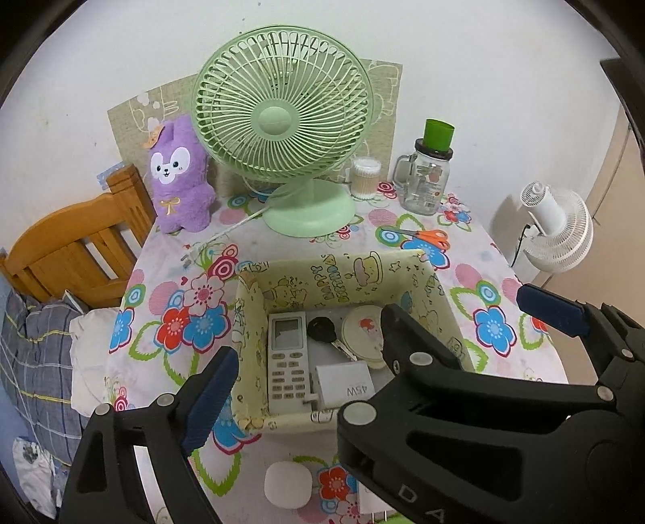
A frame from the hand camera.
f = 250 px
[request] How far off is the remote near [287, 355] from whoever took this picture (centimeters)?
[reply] 25.4
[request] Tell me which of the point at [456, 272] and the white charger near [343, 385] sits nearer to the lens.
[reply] white charger near [343, 385]
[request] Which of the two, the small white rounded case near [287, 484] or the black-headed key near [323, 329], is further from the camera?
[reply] black-headed key
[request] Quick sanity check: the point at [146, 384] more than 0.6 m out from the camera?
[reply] Nope.
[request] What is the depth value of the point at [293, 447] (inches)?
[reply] 8.4
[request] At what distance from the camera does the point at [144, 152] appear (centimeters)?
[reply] 35.9
